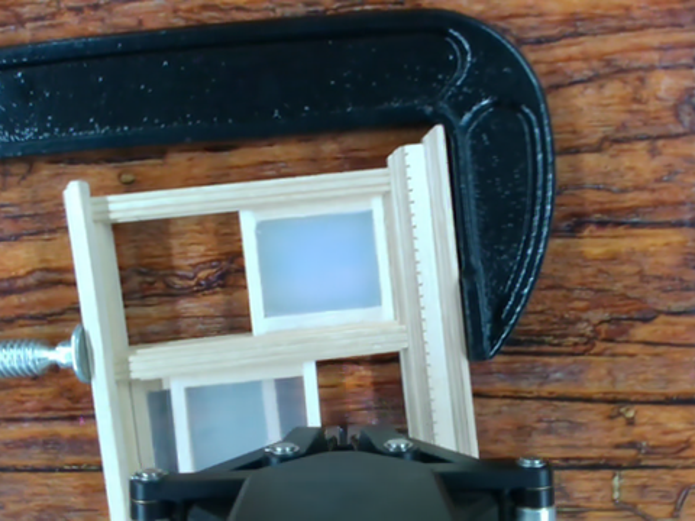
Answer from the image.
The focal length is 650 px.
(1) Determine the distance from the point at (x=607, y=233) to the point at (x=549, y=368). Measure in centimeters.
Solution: 6.1cm
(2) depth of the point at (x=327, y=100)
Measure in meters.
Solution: 0.259m
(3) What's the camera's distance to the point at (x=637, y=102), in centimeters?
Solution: 27.1cm
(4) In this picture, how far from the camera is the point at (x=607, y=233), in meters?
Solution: 0.274m
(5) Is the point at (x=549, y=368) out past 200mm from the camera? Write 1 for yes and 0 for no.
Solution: 1
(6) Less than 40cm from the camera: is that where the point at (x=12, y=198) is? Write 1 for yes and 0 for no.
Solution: 1
